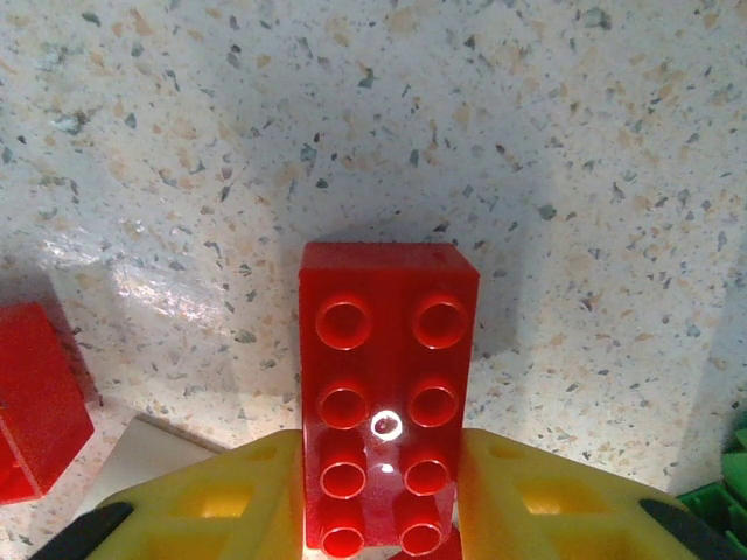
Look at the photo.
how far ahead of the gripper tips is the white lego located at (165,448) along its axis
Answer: 0.3 inches.
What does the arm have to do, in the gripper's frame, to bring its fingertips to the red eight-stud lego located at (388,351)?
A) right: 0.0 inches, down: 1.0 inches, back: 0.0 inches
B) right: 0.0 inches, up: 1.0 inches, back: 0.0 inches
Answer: B
